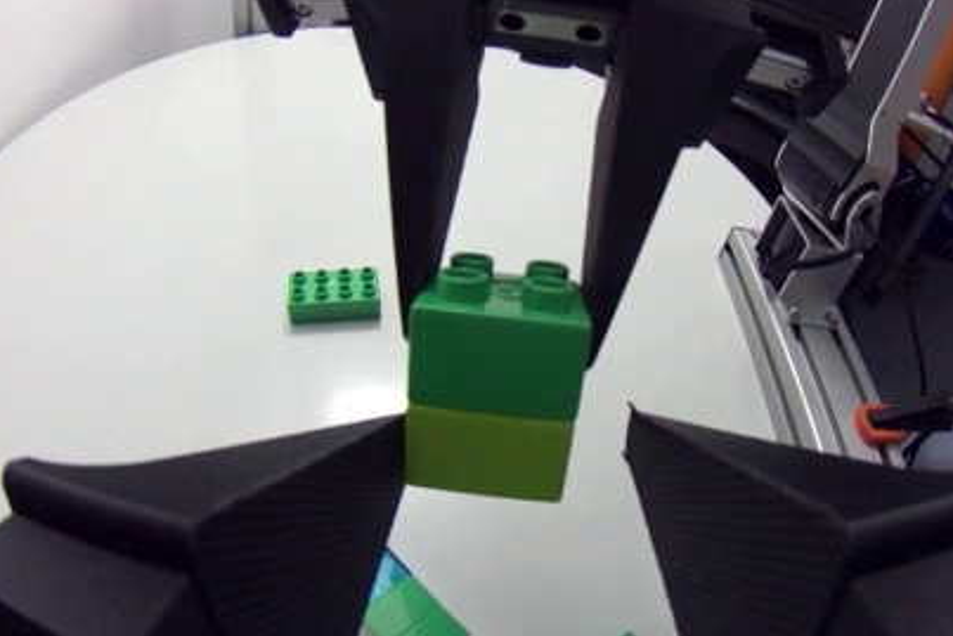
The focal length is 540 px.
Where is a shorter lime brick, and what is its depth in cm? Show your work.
Location: (476, 452)
Endpoints: (405, 444), (567, 462)
Apparent span = √((567 − 405)² + (462 − 444)²) = 163 px
Real span ≈ 3.1 cm
Depth = focal length × real span ÷ apparent span = 540 × 3.1 ÷ 163 = 10.3 cm
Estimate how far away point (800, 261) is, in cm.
35.1
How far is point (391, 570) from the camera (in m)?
0.209
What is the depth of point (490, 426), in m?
0.095
